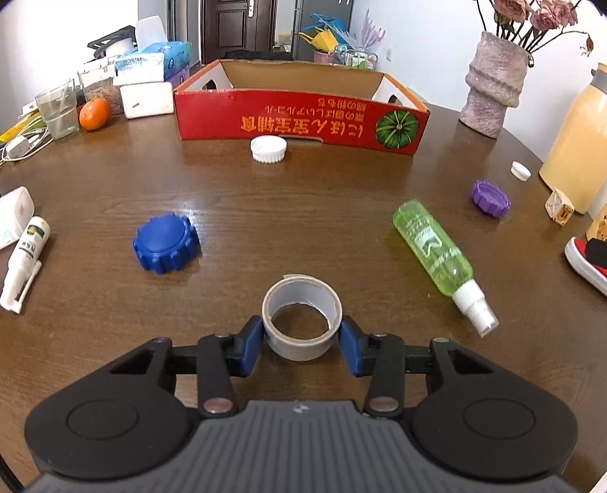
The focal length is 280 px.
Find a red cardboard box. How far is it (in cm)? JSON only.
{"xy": [235, 98], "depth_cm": 29.5}
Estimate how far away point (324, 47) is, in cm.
205.7
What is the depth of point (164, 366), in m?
0.075
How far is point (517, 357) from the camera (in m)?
0.169
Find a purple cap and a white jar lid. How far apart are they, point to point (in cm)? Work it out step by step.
Purple cap: pixel (492, 201), depth ≈ 27.8 cm
White jar lid: pixel (268, 149), depth ≈ 30.0 cm
Offset across the image ≈ 26.7 cm
Depth offset = 30.0 − 27.8 = 2.2 cm
Total distance = √(offset across the image² + depth offset²) = √(26.7² + 2.2²) = 26.8 cm
